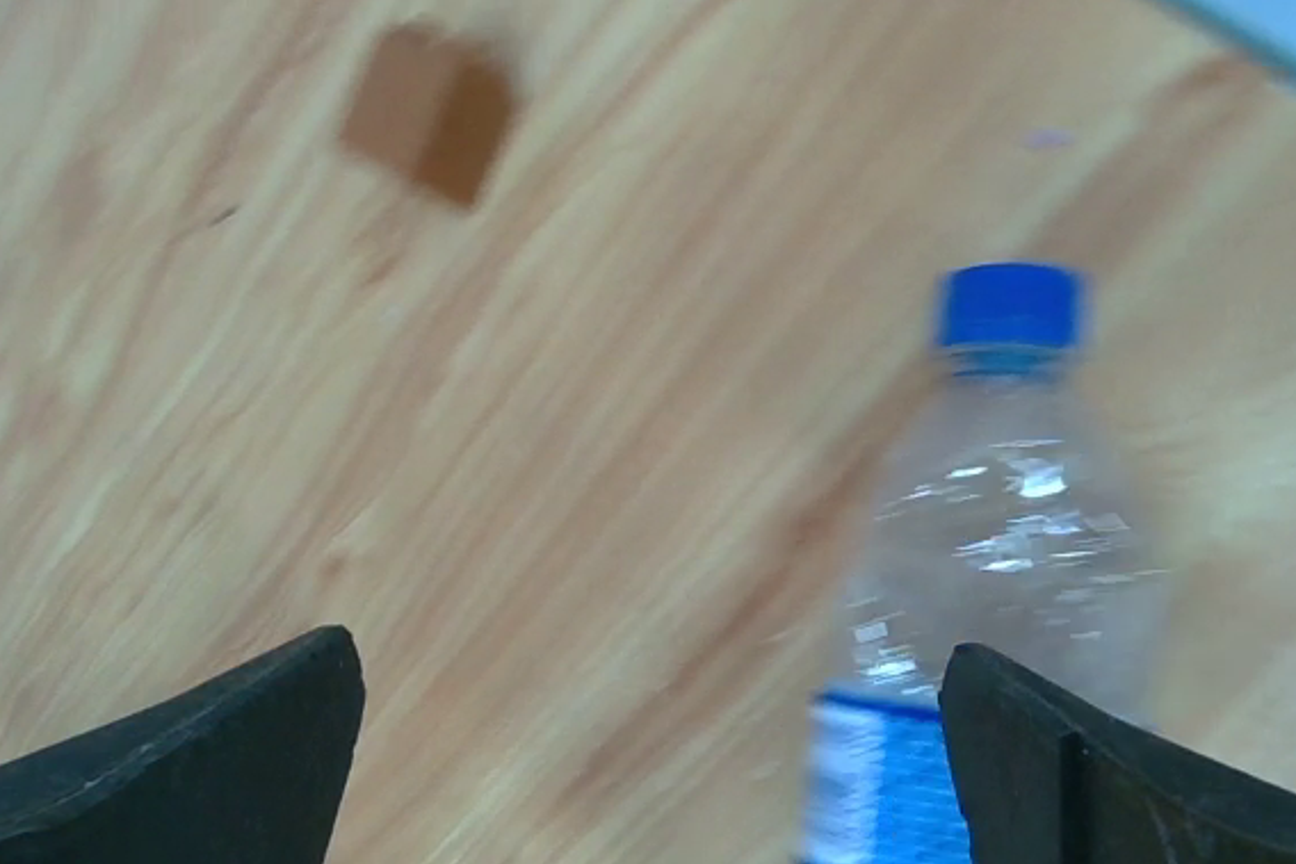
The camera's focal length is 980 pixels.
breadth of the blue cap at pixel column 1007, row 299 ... 17 mm
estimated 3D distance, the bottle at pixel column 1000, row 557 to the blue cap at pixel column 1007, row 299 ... 53 mm
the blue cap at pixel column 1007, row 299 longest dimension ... 27 mm
